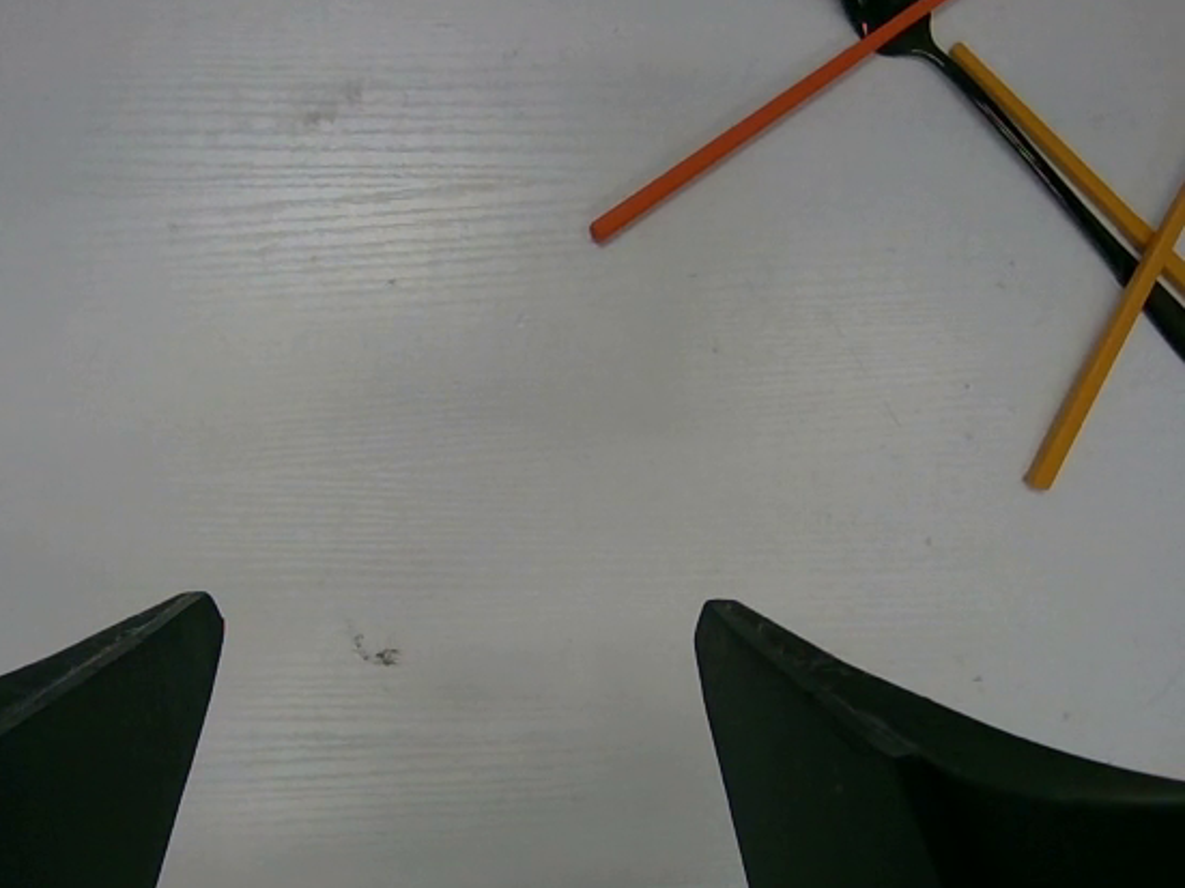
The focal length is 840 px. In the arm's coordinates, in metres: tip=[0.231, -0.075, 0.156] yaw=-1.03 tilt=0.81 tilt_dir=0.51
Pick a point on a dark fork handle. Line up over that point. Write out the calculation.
Dark fork handle: pixel (1164, 310)
Spot straight below the gripper: (460, 537)
Gap right in the picture ~ 0.239 m
Gap up in the picture ~ 0.079 m
Picture right, in the arm's axes = (cos(yaw), sin(yaw)) = (cos(-1.03), sin(-1.03)) = (0.515, -0.857)
Picture up, in the arm's axes = (-sin(yaw), cos(yaw)) = (0.857, 0.515)
Move = gap right * picture right + gap up * picture up = 0.239 * (0.515, -0.857) + 0.079 * (0.857, 0.515) = (0.191, -0.164) m
Goal = tip + move = (0.231, -0.075) + (0.191, -0.164) = (0.422, -0.239) m
Distance to move = sqrt(0.191**2 + (-0.164)**2) = 0.252 m
Lined up already (within 0.02 m)? 0.252 >= 0.02, so no
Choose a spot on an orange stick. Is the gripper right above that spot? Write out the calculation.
Orange stick: pixel (695, 166)
Spot straight below the gripper: (460, 537)
Gap right in the picture ~ 0.077 m
Gap up in the picture ~ 0.125 m
Picture right, in the arm's axes = (cos(yaw), sin(yaw)) = (cos(-1.03), sin(-1.03)) = (0.515, -0.857)
Picture up, in the arm's axes = (-sin(yaw), cos(yaw)) = (0.857, 0.515)
Move = gap right * picture right + gap up * picture up = 0.077 * (0.515, -0.857) + 0.125 * (0.857, 0.515) = (0.147, -0.002) m
Goal = tip + move = (0.231, -0.075) + (0.147, -0.002) = (0.378, -0.077) m
Distance to move = sqrt(0.147**2 + (-0.002)**2) = 0.147 m
Lined up (within 0.02 m)? 0.147 >= 0.02, so no
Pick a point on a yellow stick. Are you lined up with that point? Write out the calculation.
Yellow stick: pixel (1130, 224)
Spot straight below the gripper: (460, 537)
Gap right in the picture ~ 0.224 m
Gap up in the picture ~ 0.107 m
Picture right, in the arm's axes = (cos(yaw), sin(yaw)) = (cos(-1.03), sin(-1.03)) = (0.515, -0.857)
Picture up, in the arm's axes = (-sin(yaw), cos(yaw)) = (0.857, 0.515)
Move = gap right * picture right + gap up * picture up = 0.224 * (0.515, -0.857) + 0.107 * (0.857, 0.515) = (0.207, -0.137) m
Goal = tip + move = (0.231, -0.075) + (0.207, -0.137) = (0.438, -0.212) m
Distance to move = sqrt(0.207**2 + (-0.137)**2) = 0.248 m
Lined up (within 0.02 m)? 0.248 >= 0.02, so no
